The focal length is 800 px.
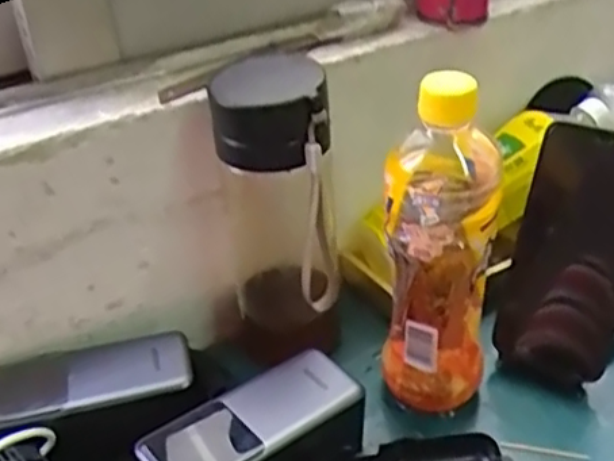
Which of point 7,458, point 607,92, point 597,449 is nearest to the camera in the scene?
point 7,458

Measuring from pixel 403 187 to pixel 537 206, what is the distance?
154 millimetres

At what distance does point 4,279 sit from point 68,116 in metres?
0.10

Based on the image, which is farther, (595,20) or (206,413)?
(595,20)

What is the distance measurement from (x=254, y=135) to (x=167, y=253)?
0.12 m

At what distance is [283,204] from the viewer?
52.8 centimetres

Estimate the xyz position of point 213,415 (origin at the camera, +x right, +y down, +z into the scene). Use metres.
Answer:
(-0.055, 0.109, 0.469)

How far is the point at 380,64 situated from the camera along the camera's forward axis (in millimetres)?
538

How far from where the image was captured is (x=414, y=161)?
41.9 cm

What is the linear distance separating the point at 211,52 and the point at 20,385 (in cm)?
23.8

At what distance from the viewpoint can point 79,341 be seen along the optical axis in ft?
1.77

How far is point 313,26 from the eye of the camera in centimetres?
53.6

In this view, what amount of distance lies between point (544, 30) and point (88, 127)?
1.161 feet

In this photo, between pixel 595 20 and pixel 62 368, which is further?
pixel 595 20

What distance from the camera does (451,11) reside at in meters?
0.55

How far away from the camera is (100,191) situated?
0.47 m

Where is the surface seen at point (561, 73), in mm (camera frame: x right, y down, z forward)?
(209, -129, 648)

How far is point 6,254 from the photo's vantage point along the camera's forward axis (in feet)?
1.57

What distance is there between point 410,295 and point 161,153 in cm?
16.8

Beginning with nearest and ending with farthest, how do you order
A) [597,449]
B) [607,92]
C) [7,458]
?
1. [7,458]
2. [597,449]
3. [607,92]

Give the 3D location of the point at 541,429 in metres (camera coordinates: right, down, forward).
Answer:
(0.151, 0.128, 0.504)

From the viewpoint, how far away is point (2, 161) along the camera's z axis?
44.6cm

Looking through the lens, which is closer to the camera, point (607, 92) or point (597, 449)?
point (597, 449)
